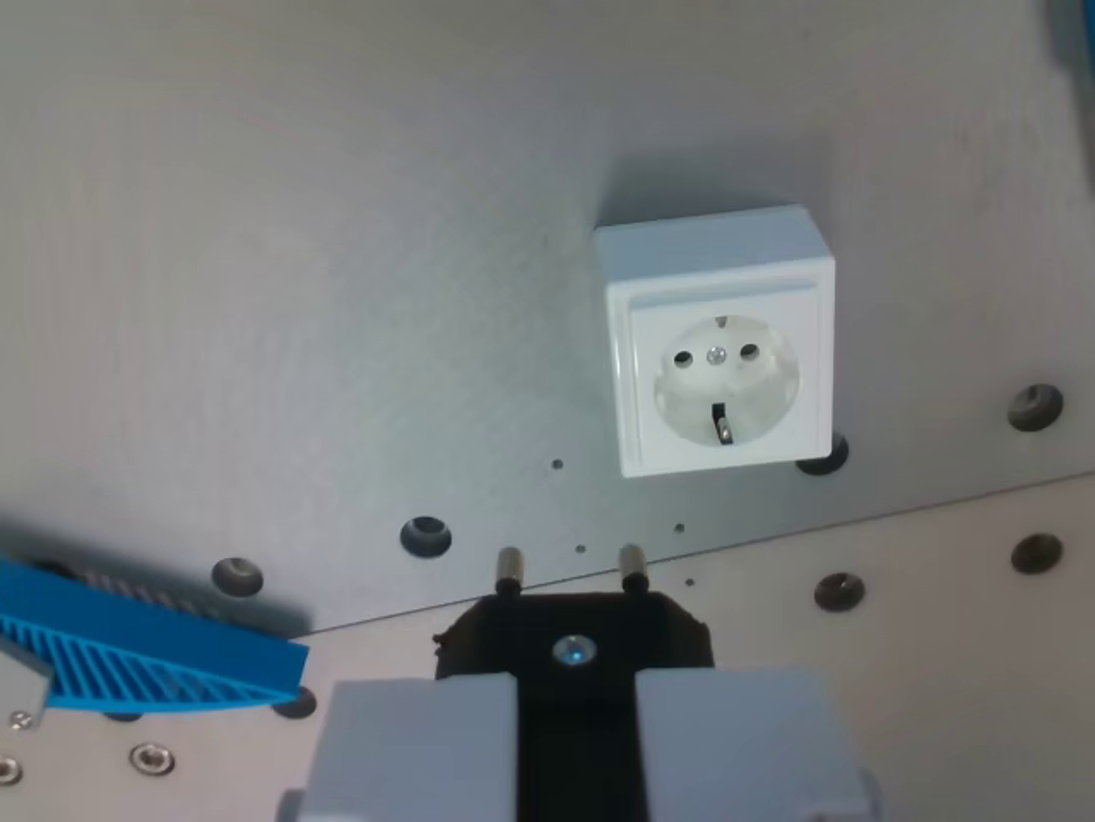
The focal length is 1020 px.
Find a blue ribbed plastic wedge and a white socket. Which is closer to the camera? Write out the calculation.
Blue ribbed plastic wedge: pixel (124, 655), depth: about 34.3 cm
White socket: pixel (721, 300), depth: about 27.7 cm
Comparison: 27.7 < 34.3
Closer: white socket
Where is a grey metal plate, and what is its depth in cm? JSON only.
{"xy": [301, 312], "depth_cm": 32.5}
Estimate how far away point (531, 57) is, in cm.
29.1
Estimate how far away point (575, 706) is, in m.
0.110
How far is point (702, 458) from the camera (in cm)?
29.8
